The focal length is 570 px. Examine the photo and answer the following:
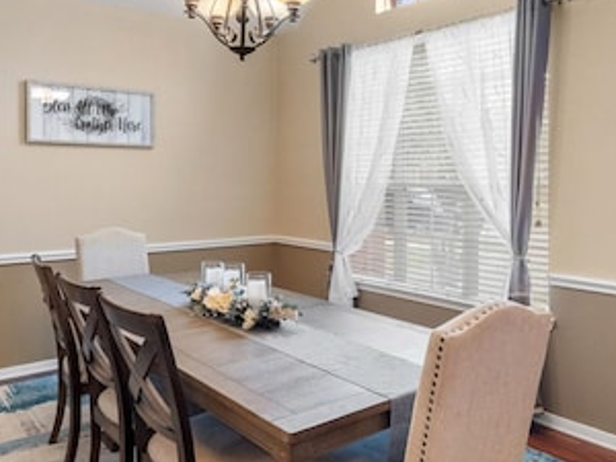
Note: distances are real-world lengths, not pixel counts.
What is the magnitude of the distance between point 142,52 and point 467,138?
8.40 feet

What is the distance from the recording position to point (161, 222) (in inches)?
180

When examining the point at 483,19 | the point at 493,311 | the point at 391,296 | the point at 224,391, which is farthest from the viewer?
the point at 391,296

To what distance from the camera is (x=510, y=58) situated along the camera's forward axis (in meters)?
3.17

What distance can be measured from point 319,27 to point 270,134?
1.07 m

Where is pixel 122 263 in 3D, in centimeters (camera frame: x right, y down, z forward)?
(-119, 19, 363)

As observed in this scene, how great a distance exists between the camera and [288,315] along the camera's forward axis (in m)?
2.54

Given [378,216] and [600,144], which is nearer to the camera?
[600,144]

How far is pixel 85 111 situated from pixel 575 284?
11.2 ft

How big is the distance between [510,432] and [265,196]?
3666 mm

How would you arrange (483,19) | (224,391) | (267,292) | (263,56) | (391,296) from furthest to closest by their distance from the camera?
(263,56), (391,296), (483,19), (267,292), (224,391)

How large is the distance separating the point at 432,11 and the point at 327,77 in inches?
38.3

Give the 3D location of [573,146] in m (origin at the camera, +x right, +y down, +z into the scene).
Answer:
(1.42, -0.46, 3.04)

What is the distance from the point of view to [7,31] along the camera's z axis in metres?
3.73

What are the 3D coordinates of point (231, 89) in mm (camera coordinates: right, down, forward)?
(-667, -1239, 4807)

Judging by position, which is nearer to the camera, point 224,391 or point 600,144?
point 224,391

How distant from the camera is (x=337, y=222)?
4.37m

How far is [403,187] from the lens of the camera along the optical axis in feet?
13.0

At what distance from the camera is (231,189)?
4.92 m

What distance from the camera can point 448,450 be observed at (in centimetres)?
157

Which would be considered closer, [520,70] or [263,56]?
[520,70]

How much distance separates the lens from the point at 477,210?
3489 millimetres

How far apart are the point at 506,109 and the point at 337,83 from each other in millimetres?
1434
